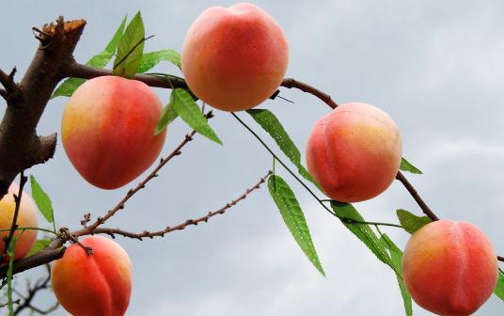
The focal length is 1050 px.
| distance from camera to the green leaf @ column 293, row 217 | 726mm. |
| the spot at pixel column 11, row 138 camera depth | 723mm. |
| the peach @ column 112, row 130 depth (from camera) | 643mm. |
